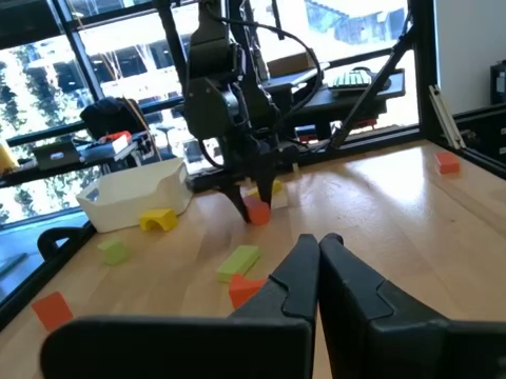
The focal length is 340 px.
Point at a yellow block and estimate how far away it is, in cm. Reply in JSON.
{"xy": [161, 217], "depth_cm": 60.8}
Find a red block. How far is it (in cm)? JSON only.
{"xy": [52, 308], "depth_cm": 41.2}
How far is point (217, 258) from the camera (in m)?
0.48
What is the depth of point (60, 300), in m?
0.41
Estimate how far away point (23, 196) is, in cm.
344.6
